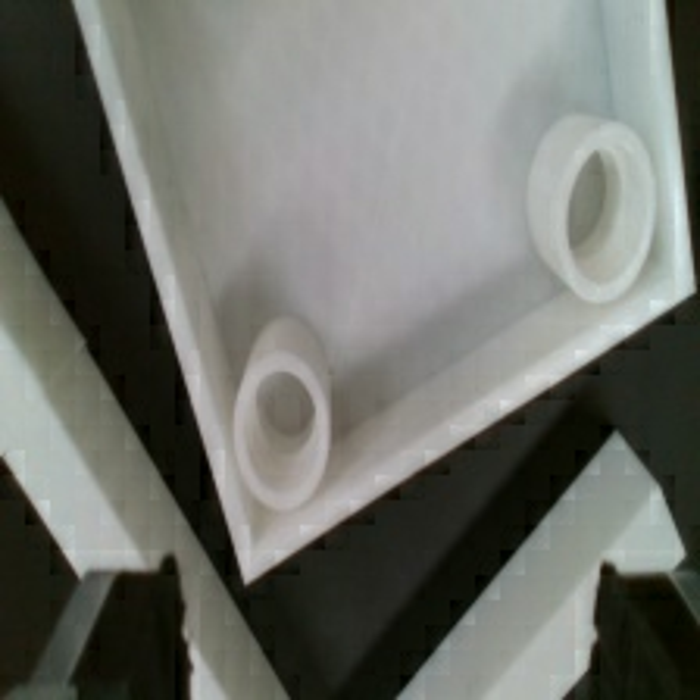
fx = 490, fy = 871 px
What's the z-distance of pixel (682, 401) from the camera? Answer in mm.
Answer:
about 202 millimeters
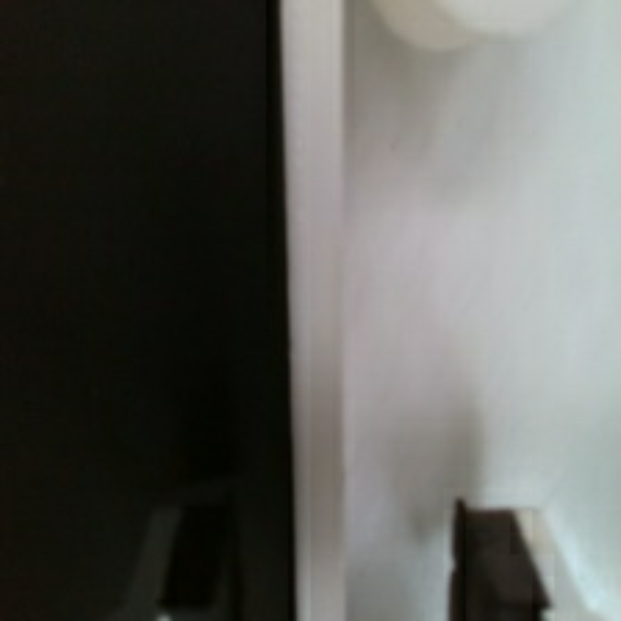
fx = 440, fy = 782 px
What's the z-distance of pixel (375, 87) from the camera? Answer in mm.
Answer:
about 76 millimeters
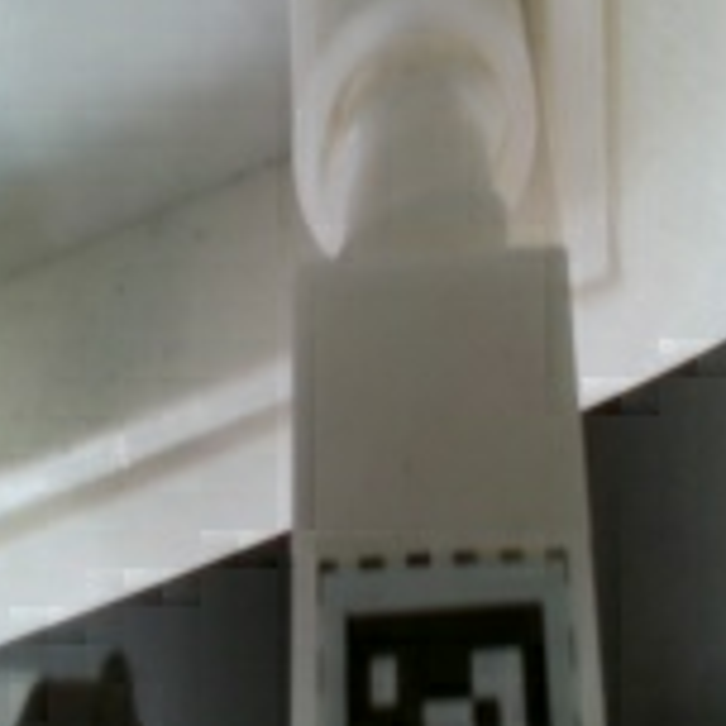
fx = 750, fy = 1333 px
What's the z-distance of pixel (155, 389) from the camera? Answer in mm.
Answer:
about 131 millimeters
